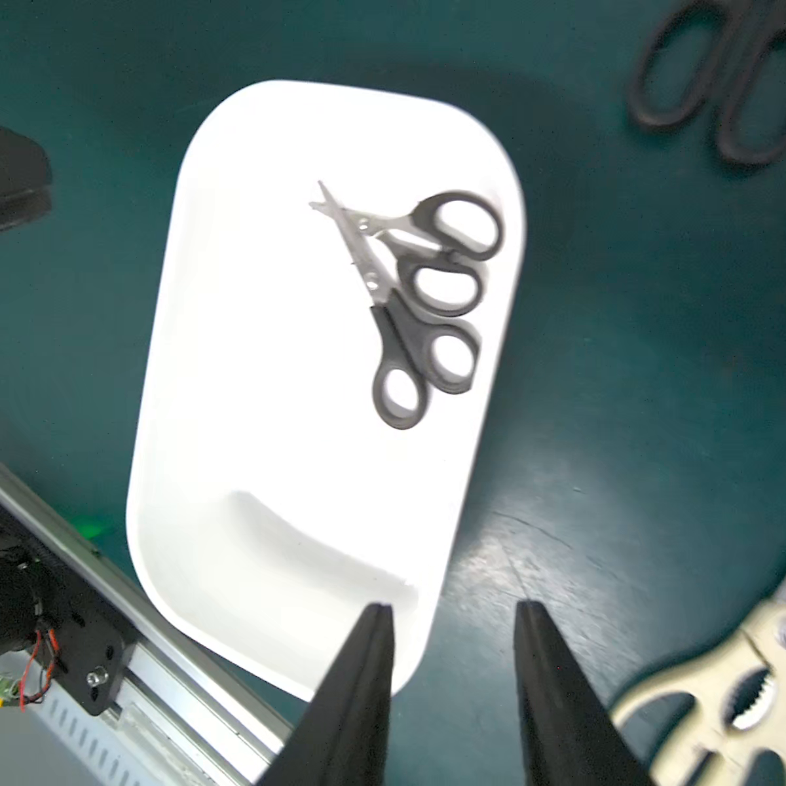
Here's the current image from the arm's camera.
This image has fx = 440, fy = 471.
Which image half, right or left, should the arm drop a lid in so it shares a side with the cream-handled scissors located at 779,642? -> right
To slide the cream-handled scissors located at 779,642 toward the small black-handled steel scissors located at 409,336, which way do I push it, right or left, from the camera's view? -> left
